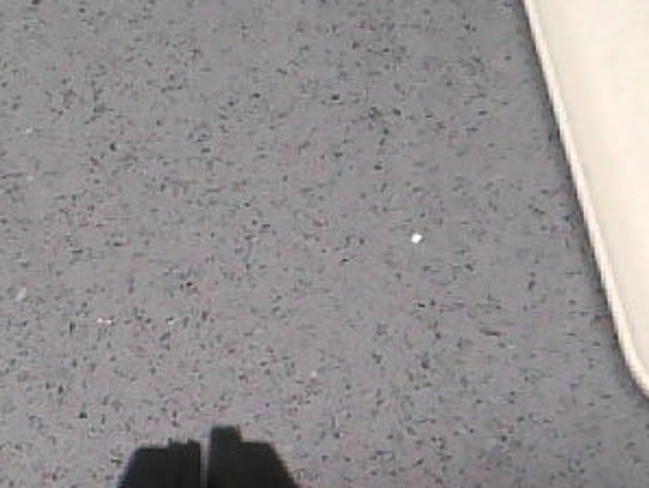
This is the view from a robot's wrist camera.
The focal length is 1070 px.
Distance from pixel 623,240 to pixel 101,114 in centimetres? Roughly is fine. 20 centimeters
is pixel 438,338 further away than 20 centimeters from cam Yes
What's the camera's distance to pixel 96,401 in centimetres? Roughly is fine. 36 centimeters
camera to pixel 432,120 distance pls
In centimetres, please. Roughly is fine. 41 centimeters
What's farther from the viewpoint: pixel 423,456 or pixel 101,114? Pixel 101,114
